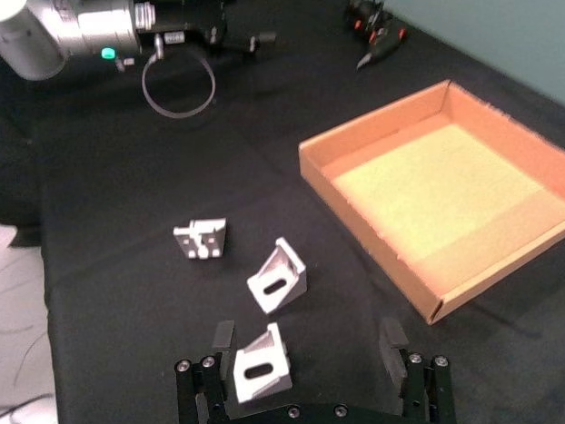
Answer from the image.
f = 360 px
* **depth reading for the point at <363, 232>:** 0.314 metres
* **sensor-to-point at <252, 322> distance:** 0.292 metres
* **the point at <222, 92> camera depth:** 0.500 metres
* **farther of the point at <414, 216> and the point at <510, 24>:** the point at <510, 24>
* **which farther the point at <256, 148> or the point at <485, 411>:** the point at <256, 148>
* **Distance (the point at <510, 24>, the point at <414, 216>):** 0.631 metres
